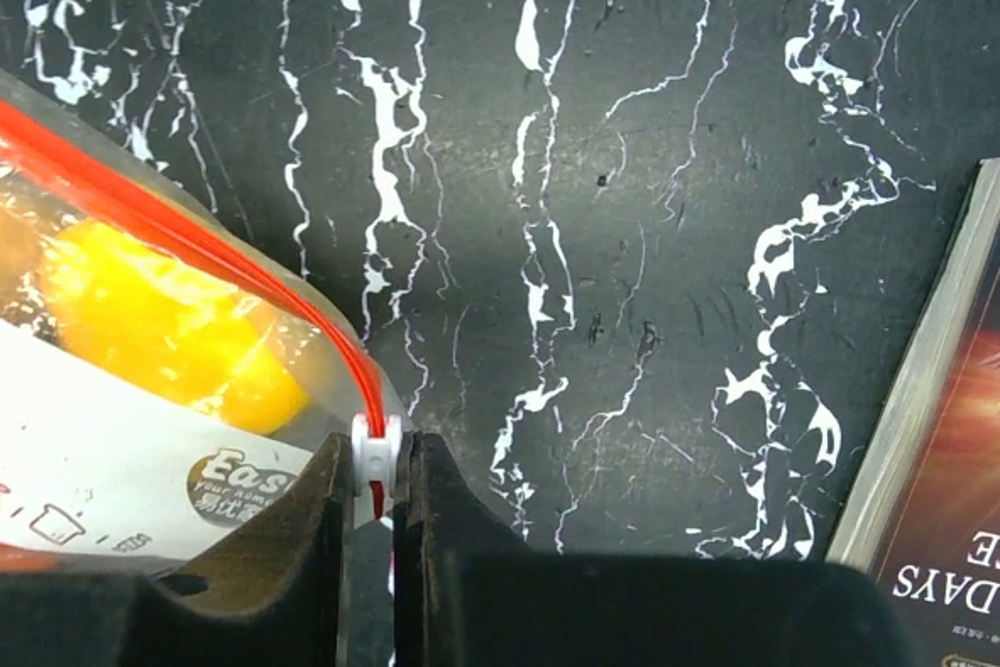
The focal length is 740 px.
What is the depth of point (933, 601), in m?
0.032
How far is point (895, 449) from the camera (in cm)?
27.5
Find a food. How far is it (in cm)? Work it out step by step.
Position in the image: (154, 320)
Edges: (41, 266), (306, 395)
Size in pixels = √((306 - 41)² + (395 - 266)²) = 295 px
Actual size ≈ 6.1 cm
Distance = focal length · actual size / size in pixels = 740 · 6.1 / 295 = 15.3 cm
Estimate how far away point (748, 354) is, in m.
0.287
